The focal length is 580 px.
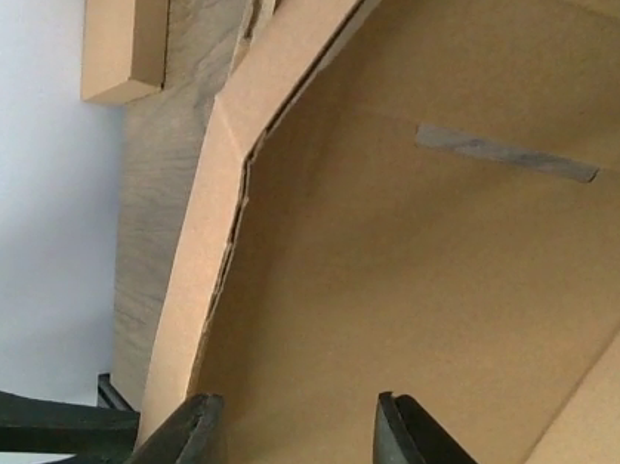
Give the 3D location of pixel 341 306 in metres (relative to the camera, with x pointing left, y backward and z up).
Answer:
(-0.007, -0.129, -0.017)

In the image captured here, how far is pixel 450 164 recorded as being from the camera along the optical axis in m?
0.125

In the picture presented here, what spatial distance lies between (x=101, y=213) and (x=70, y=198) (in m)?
0.039

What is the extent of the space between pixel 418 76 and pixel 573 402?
0.125 m

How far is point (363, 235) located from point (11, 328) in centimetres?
63.1

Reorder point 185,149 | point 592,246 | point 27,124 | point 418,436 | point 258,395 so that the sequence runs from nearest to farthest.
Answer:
point 418,436 → point 258,395 → point 592,246 → point 185,149 → point 27,124

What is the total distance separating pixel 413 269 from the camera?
0.134 meters

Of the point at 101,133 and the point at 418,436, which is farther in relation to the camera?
the point at 101,133

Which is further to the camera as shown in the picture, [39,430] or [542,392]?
[542,392]

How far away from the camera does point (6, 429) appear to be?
0.134m

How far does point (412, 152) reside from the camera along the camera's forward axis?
0.119 metres

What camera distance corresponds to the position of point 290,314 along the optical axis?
0.124 metres

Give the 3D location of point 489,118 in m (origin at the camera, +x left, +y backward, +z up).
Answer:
(-0.038, -0.123, 0.024)

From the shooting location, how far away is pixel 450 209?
13.1cm

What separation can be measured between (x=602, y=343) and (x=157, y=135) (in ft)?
1.423

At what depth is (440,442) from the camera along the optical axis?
0.248ft

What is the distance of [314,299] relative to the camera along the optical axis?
0.125 metres

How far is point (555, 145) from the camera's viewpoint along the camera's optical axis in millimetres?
133

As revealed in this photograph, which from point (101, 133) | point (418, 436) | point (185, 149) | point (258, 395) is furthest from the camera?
point (101, 133)

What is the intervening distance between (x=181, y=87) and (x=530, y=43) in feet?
1.303

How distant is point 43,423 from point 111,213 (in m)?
0.584

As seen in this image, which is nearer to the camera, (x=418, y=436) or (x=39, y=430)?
(x=418, y=436)

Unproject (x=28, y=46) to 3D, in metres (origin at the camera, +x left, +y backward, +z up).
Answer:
(0.313, -0.626, 0.207)
